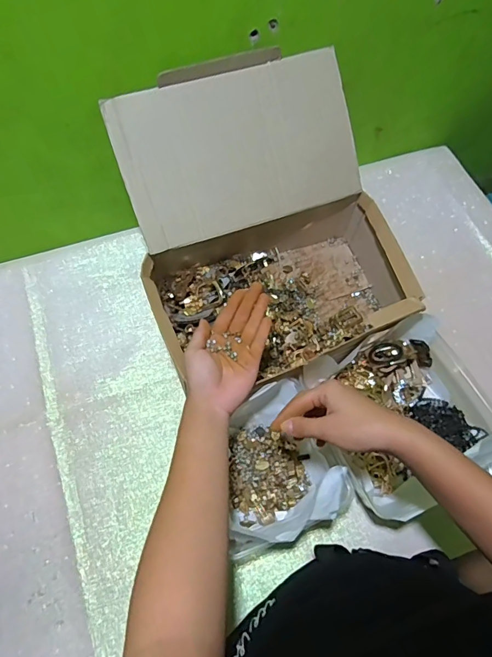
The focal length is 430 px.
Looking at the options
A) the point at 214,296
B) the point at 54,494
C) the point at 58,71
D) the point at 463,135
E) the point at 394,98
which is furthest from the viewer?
the point at 463,135

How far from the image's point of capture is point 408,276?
0.552 m

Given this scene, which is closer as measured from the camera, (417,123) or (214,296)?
(214,296)

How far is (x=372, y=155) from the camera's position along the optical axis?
76.7 centimetres

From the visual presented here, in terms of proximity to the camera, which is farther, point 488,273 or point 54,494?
point 488,273

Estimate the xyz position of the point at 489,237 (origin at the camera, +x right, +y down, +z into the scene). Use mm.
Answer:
(400, -149, 701)

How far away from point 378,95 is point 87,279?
547 mm

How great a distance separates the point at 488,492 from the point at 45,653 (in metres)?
0.474

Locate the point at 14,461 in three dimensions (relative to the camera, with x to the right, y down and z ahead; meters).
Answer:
(-0.296, 0.170, 0.545)

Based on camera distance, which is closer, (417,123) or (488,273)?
(488,273)

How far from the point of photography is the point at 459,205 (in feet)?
2.391

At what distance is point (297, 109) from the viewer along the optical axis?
1.864ft

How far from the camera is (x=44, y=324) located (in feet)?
2.079

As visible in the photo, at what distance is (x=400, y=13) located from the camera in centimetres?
57.9

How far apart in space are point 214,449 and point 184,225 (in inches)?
12.03

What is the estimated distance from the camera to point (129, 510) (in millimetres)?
521

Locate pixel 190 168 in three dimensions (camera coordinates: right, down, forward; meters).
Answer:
(-0.073, -0.211, 0.564)

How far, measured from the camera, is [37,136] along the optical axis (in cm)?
53.3

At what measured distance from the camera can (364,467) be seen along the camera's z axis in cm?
51.6

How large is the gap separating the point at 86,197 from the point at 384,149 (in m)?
0.516

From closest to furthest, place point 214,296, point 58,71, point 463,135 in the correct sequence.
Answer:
point 58,71, point 214,296, point 463,135

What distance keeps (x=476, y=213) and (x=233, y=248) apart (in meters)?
0.424

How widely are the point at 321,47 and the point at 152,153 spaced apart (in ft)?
0.881
